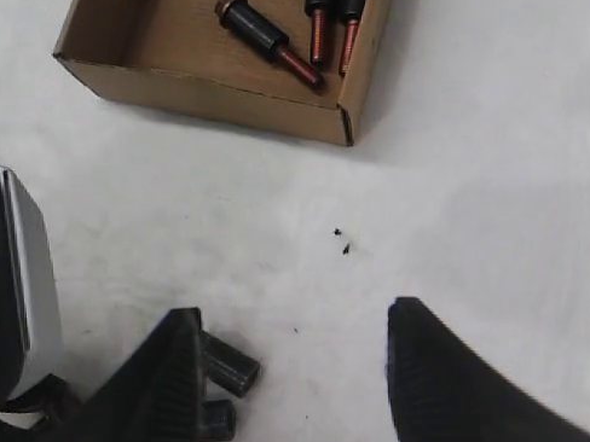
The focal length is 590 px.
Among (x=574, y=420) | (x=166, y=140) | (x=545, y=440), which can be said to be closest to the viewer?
(x=545, y=440)

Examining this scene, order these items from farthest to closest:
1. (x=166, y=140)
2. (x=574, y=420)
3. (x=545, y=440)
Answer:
(x=166, y=140) → (x=574, y=420) → (x=545, y=440)

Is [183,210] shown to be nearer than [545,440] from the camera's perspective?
No

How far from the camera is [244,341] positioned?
0.948ft

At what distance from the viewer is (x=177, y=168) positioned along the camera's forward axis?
0.31 meters

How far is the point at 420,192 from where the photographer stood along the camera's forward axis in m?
0.29

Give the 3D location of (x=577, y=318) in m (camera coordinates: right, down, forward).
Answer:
(0.126, 0.043, 0.272)

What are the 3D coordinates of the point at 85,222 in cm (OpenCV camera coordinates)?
(-11.0, 0.1, 31.2)

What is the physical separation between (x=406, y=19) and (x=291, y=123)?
0.09 metres

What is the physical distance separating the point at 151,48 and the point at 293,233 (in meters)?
0.14

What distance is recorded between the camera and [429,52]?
30.9 cm

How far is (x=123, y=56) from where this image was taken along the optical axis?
333 mm

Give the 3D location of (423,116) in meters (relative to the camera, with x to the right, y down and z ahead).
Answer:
(0.066, -0.054, 0.302)

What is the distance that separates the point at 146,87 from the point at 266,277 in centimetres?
11.2

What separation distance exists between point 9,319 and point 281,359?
143 millimetres

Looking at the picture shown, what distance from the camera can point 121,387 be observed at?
91mm

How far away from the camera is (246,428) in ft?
0.92

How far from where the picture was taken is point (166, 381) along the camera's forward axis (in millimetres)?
92

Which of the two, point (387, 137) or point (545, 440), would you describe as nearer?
point (545, 440)

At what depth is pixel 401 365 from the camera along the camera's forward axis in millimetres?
105

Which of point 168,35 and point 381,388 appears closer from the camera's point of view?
point 381,388

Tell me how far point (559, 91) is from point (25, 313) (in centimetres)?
26.0

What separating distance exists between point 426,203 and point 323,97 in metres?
0.08
